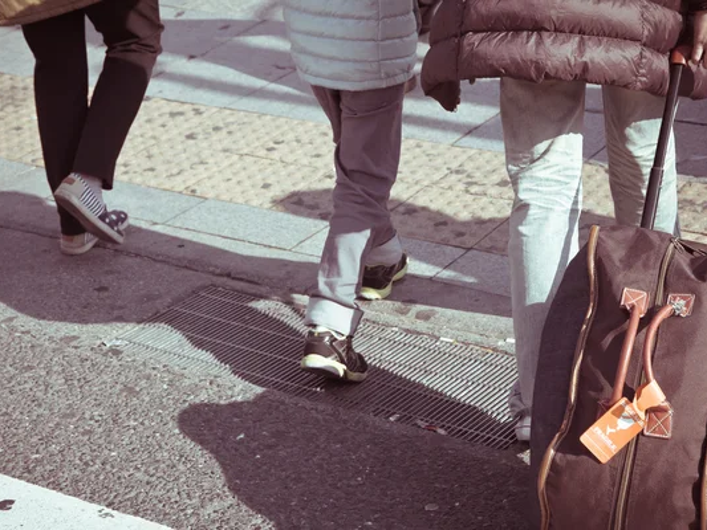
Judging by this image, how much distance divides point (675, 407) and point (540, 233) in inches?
27.5

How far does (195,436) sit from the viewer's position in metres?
3.44

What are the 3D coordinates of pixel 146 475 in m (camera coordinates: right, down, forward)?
(-0.53, 0.54, 3.26)

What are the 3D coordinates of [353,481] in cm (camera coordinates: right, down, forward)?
(0, 55, 321)

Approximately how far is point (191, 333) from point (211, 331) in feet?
0.21

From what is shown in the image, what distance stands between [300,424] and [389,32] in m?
1.10

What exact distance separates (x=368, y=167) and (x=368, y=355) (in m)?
0.62

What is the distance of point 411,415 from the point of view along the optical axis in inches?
141

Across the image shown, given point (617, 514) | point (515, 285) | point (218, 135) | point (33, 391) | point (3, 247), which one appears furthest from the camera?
point (218, 135)

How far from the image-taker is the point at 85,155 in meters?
4.53

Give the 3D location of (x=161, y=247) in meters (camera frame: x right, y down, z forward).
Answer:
(-0.72, -0.07, 4.74)

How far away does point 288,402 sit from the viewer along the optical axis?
362 centimetres

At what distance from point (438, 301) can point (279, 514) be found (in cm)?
136

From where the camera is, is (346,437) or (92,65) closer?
(346,437)

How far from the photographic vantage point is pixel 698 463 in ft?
8.13

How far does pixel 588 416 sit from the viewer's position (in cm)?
256

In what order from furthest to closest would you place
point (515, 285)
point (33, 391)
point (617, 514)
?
point (33, 391) > point (515, 285) > point (617, 514)

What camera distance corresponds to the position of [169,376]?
12.4 feet

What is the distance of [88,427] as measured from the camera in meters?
3.52

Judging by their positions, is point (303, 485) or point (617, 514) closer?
point (617, 514)

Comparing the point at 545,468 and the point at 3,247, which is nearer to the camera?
the point at 545,468

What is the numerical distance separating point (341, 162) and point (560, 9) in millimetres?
1063

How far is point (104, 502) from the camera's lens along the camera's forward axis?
3.15 m
